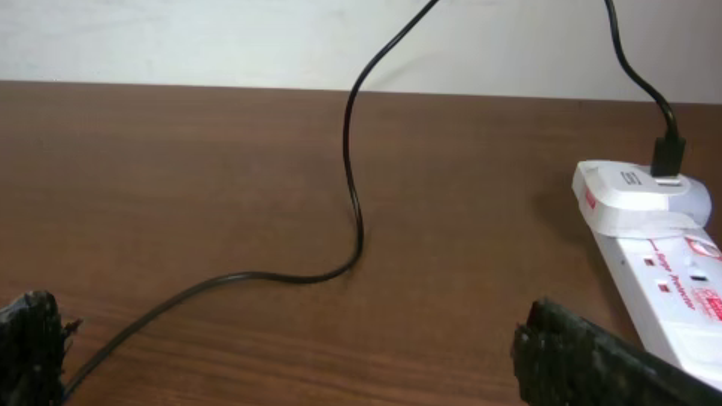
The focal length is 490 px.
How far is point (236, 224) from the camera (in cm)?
39.7
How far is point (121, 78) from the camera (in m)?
0.688
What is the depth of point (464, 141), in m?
0.499
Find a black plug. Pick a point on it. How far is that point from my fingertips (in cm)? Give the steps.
Where the fingertips would meet: at (294, 319), depth: about 9.5 cm
Black plug: at (669, 145), depth: about 30.9 cm
Ahead = object depth - fingertip depth = 30.9 - 9.5 = 21.4 cm
Right of the fingertips: about 24.1 cm
Down from the fingertips: about -3.2 cm
Total distance = sqrt(ahead^2 + right^2 + down^2) = sqrt(21.4^2 + 24.1^2 + (-3.2)^2) = 32.4 cm
